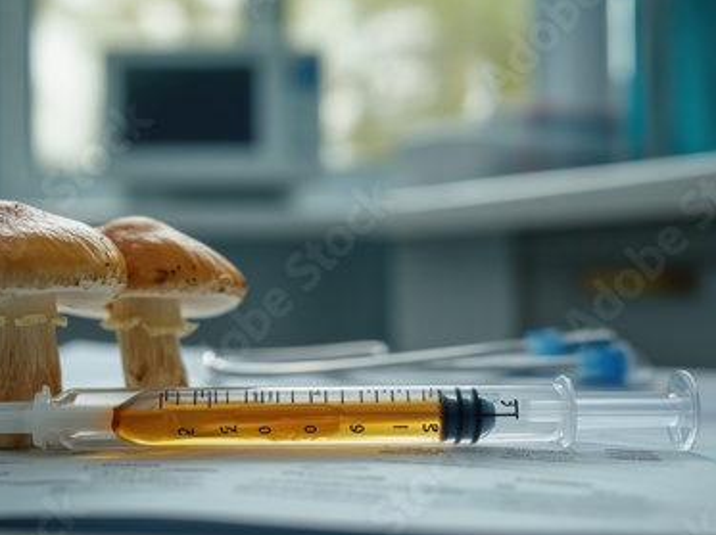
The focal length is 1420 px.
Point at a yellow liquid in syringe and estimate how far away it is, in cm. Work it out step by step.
Position in the image: (279, 418)
Edges: (114, 418), (440, 418)
Apparent size = 440 - 114 = 326 px
Actual size ≈ 6.5 cm
Distance = focal length × actual size / apparent size = 1420 × 6.5 / 326 = 28.3 cm
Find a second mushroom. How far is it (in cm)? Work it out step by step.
Position in the image: (164, 296)
Edges: (150, 384), (173, 229)
Apparent size = √((173 - 150)² + (384 - 229)²) = 157 px
Actual size ≈ 3.5 cm
Distance = focal length × actual size / apparent size = 1420 × 3.5 / 157 = 31.7 cm
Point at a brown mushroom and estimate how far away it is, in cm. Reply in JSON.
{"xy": [6, 290], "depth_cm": 27.1}
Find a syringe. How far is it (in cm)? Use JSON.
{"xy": [313, 417], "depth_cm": 28.5}
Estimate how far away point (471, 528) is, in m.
0.223
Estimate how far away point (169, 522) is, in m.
0.229
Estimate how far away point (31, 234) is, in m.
0.272
